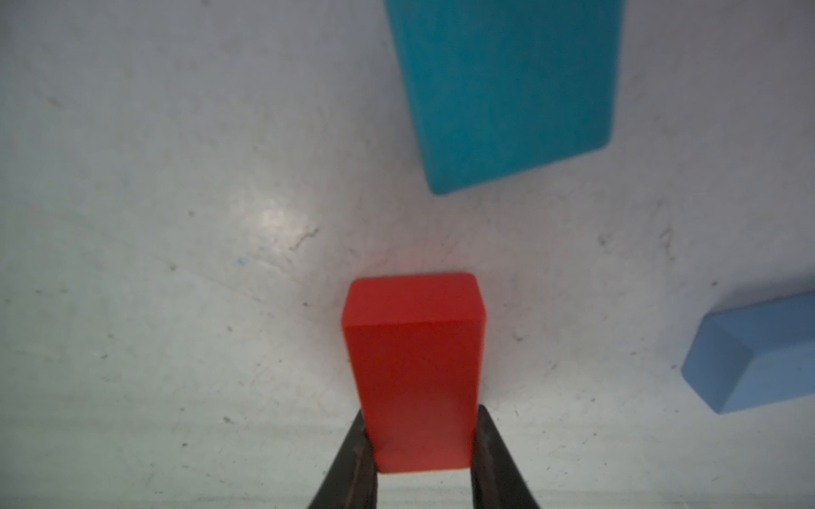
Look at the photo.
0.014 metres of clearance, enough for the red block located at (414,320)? No
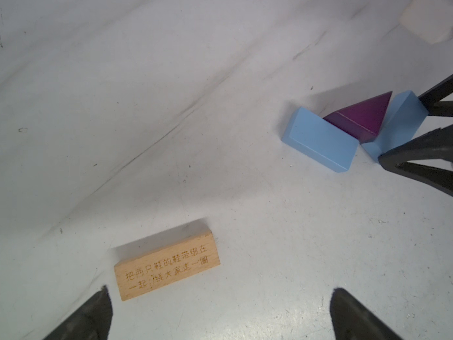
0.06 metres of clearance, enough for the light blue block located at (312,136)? Yes
